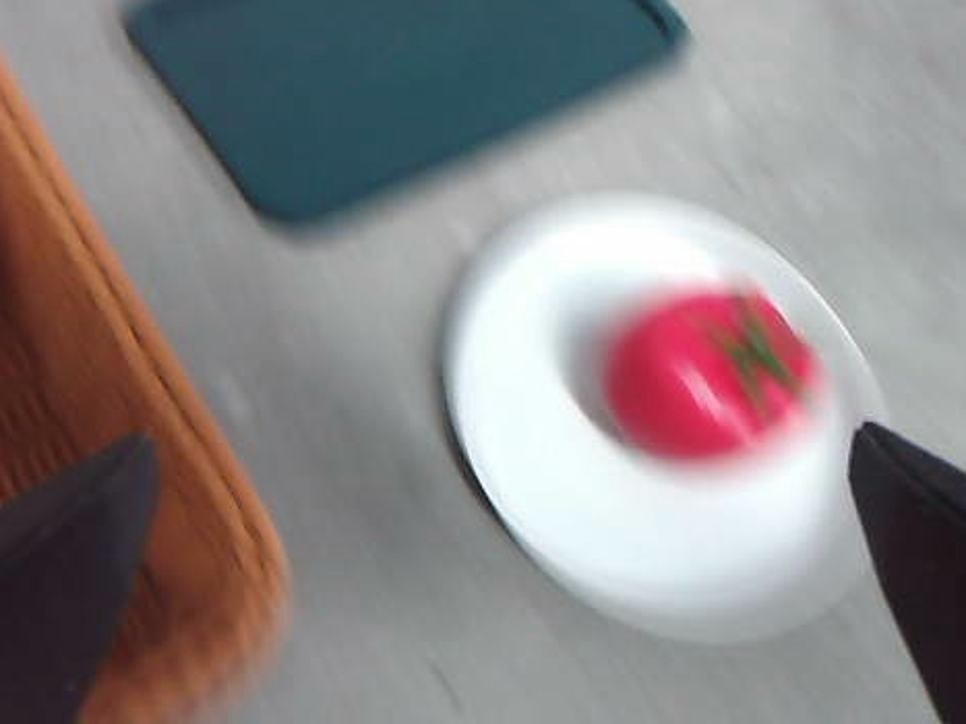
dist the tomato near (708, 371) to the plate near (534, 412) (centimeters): 7.7
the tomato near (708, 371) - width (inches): 3.0
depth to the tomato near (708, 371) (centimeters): 35.5
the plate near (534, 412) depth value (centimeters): 39.1
